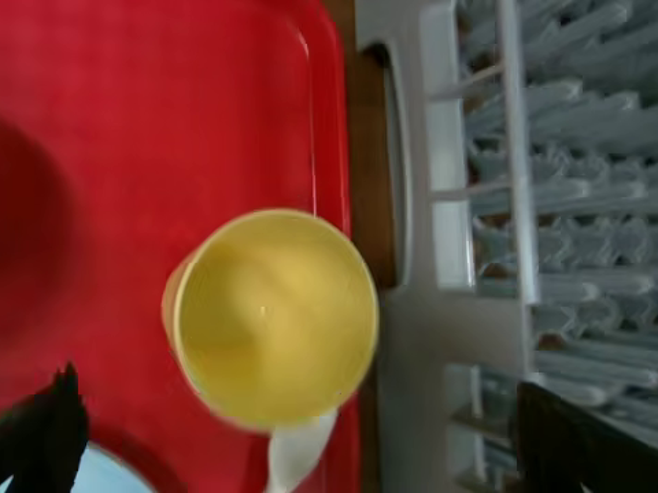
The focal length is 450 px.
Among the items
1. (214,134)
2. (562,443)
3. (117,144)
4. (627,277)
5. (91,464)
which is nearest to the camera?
(562,443)

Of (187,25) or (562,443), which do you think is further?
(187,25)

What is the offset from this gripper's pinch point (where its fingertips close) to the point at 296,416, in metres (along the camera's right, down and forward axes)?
(-0.005, 0.030, 0.071)

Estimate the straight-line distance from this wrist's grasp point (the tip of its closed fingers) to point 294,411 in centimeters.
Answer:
7.9

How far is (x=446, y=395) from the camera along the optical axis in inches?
9.12

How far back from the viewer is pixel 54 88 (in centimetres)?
19.7

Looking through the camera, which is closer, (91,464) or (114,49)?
(91,464)

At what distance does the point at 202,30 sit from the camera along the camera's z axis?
23.4cm

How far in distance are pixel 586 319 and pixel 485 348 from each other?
0.194 meters

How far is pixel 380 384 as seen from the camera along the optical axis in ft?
0.906

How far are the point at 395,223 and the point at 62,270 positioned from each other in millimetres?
187

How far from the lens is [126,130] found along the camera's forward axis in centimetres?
21.2

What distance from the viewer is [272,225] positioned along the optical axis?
0.564ft

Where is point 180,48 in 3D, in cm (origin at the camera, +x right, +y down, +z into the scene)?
(-7.8, -10.4, 22.8)

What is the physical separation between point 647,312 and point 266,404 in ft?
1.222

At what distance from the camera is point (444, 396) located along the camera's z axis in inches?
9.15

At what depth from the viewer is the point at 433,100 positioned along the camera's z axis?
238 mm

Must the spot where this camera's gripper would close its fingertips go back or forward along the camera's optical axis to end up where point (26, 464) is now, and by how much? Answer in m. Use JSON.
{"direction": "back", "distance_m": 0.021}

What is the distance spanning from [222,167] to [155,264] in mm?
62

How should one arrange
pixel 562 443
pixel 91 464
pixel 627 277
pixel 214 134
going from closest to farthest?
1. pixel 562 443
2. pixel 91 464
3. pixel 214 134
4. pixel 627 277

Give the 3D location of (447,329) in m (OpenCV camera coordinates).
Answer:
(0.060, 0.042, 0.231)

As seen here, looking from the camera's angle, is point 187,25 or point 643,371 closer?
point 187,25

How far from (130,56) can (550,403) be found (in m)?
0.228

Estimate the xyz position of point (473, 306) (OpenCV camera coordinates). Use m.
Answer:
(0.068, 0.028, 0.217)

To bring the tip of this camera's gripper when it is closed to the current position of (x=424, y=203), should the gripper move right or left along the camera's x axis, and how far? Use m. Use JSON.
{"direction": "right", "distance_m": 0.058}

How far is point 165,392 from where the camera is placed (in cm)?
21.2

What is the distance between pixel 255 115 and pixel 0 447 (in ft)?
0.686
